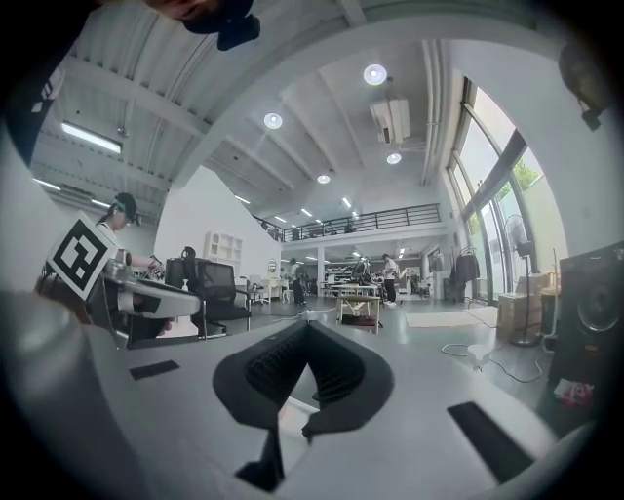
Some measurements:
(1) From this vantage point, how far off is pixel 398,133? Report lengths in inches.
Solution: 137.2 inches.
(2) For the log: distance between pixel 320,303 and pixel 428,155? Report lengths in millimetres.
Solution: 6162 millimetres.
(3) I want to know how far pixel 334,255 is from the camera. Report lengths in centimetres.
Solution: 725.0 centimetres.
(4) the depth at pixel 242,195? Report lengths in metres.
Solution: 8.077 metres.
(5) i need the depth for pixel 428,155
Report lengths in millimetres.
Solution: 3578 millimetres.
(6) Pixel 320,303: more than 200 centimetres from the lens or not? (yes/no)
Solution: Yes.
